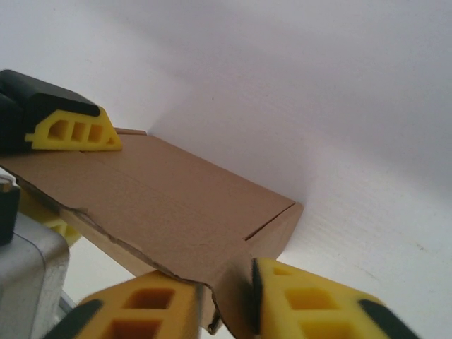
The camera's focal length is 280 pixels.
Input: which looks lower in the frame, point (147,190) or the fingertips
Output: the fingertips
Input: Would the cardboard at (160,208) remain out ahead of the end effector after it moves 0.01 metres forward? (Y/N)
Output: Y
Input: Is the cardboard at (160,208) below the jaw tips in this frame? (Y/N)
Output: N
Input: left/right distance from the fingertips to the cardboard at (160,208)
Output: left: 0.029 metres
